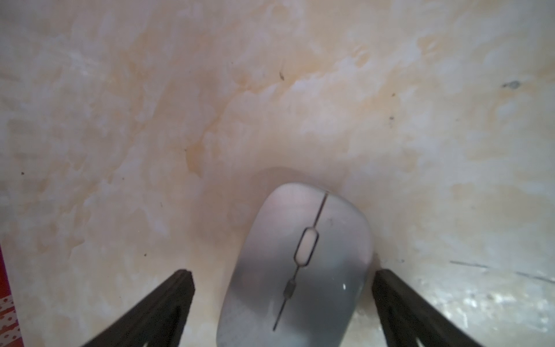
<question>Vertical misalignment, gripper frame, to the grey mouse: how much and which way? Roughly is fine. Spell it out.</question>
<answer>up by one centimetre</answer>
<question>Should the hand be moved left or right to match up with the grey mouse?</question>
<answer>right</answer>
